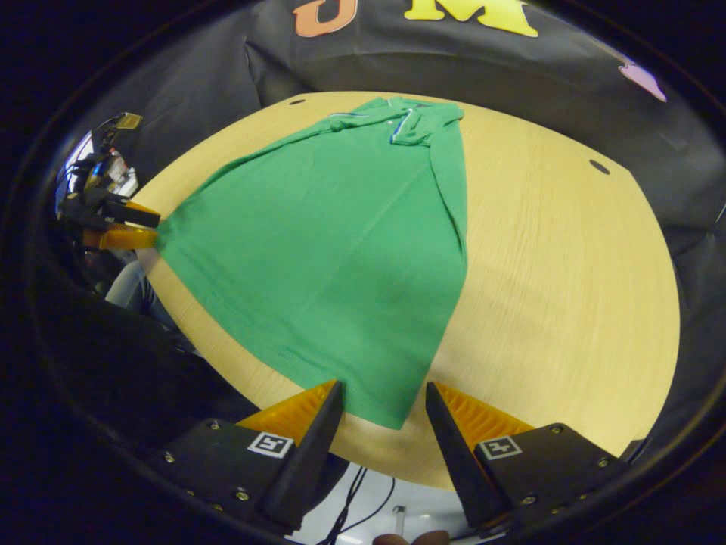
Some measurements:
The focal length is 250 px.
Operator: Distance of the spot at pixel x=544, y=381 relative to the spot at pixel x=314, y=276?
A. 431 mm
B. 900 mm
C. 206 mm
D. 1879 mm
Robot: C. 206 mm
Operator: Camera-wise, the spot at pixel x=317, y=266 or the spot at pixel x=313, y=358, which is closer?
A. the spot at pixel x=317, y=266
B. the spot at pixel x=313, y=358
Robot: B. the spot at pixel x=313, y=358
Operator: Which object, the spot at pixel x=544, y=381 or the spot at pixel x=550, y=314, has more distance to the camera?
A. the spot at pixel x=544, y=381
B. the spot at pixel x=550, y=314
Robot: B. the spot at pixel x=550, y=314
